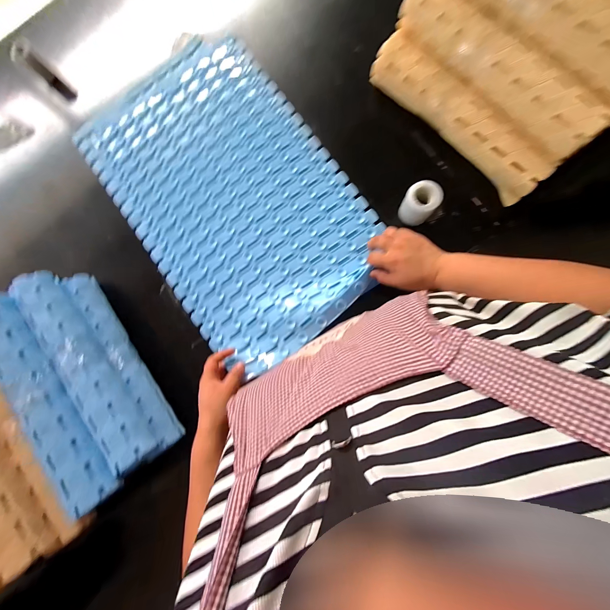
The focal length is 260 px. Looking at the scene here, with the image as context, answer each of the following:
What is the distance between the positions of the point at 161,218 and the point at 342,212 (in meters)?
0.41

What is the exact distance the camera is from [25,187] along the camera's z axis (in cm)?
74.5

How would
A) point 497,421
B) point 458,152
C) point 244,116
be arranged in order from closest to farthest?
point 497,421 < point 458,152 < point 244,116

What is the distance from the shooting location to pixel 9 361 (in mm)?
436

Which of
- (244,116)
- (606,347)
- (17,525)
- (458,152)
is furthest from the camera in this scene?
(244,116)

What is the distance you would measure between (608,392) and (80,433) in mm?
631

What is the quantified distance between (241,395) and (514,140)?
62.8 cm

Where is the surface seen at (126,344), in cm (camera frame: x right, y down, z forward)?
(-37.5, 8.3, 54.9)

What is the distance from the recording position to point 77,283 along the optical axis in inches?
21.83

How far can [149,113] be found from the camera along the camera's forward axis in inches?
24.61

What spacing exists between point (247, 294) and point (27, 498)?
0.48m

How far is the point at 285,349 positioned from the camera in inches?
19.81

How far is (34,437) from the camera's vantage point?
41.2cm

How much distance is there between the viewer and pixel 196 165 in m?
0.59

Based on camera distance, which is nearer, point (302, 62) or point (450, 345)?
point (450, 345)

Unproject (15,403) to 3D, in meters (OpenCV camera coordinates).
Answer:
(-0.473, 0.161, 0.428)

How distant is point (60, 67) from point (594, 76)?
1.18m

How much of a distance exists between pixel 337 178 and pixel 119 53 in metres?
0.84

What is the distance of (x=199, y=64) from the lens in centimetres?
62.8

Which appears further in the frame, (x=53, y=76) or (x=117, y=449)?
(x=53, y=76)

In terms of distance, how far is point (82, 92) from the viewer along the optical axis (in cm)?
76.2

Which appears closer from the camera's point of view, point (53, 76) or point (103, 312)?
point (103, 312)

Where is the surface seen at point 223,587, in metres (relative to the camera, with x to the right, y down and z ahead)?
(-0.054, 0.187, 0.173)
